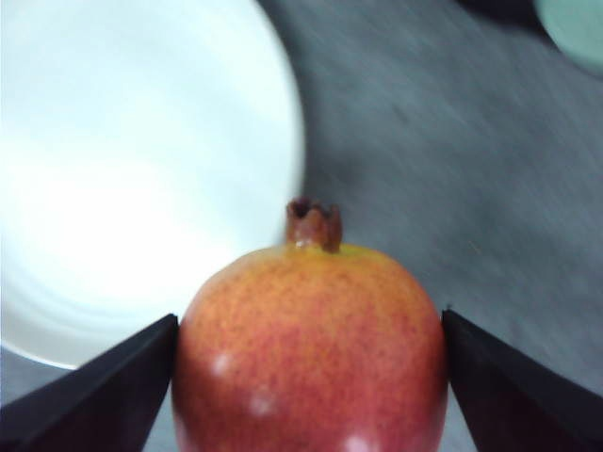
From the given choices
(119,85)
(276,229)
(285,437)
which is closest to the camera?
(285,437)

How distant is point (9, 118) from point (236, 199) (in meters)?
0.126

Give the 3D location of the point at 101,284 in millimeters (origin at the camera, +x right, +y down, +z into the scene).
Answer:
(-104, 30, 214)

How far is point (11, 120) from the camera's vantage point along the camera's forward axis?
21.6 centimetres

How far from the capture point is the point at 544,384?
0.277 ft

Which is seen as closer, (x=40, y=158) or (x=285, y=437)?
(x=285, y=437)

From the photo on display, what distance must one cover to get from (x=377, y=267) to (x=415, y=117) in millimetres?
105

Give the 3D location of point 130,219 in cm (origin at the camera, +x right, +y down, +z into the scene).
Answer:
(-8.8, -0.3, 21.1)

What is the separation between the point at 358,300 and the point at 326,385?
21 mm

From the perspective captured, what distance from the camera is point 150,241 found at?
8.25 inches

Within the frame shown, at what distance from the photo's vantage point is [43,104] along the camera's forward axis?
0.703ft

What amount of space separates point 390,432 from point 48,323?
0.615 feet

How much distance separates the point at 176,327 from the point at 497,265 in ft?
0.461

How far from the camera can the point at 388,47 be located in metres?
0.193

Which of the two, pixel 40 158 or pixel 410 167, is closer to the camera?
pixel 410 167

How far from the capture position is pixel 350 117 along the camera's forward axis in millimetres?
197

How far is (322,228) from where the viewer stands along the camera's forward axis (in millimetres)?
112

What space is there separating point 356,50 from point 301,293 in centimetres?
13.7

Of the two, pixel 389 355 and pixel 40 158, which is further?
pixel 40 158

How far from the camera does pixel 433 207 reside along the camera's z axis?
7.60 inches

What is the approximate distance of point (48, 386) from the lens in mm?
84

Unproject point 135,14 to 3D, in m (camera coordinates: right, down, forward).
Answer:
(-0.083, -0.100, 0.204)

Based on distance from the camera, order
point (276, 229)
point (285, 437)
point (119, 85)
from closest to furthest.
1. point (285, 437)
2. point (276, 229)
3. point (119, 85)
